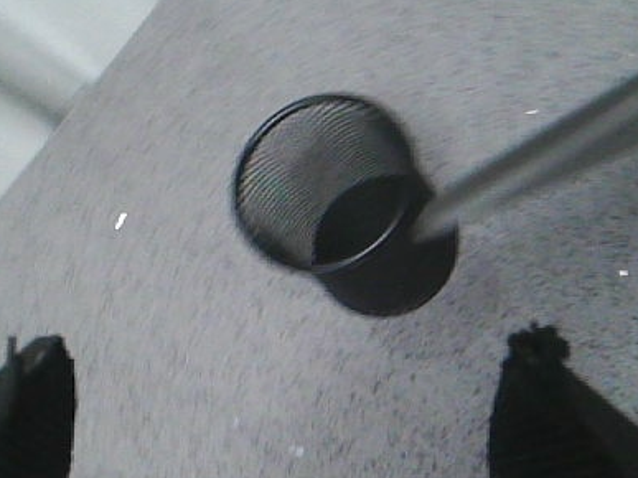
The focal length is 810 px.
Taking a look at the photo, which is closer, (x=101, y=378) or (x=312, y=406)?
(x=312, y=406)

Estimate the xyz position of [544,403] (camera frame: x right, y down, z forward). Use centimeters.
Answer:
(2.6, 1.9, 9.9)

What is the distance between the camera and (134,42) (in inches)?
22.37

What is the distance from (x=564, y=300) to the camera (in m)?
0.402

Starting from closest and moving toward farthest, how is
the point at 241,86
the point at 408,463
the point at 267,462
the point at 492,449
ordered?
1. the point at 492,449
2. the point at 408,463
3. the point at 267,462
4. the point at 241,86

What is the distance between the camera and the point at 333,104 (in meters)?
0.379

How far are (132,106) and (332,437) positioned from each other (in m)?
0.265

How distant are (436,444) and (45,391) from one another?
0.326 meters

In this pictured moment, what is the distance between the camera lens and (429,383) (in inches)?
16.27

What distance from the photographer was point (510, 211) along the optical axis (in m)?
0.425

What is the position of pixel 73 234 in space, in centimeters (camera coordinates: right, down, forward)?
(-16.1, -0.3, 53.0)

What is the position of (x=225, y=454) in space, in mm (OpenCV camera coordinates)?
(-50, 113, 441)

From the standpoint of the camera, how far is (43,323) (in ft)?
1.687

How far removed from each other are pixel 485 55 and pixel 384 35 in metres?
0.065

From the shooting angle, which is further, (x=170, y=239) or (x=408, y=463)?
(x=170, y=239)

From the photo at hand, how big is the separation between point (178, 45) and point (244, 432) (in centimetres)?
26.7

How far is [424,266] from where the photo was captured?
1.330ft

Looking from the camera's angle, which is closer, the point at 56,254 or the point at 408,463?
the point at 408,463

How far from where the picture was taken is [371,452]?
1.355 feet

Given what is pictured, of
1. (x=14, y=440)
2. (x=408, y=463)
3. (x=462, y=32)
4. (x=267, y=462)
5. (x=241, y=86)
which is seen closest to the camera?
(x=14, y=440)

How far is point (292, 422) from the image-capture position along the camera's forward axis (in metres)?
0.432

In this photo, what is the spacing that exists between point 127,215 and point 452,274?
21.5 cm

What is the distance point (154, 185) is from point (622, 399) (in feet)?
0.978
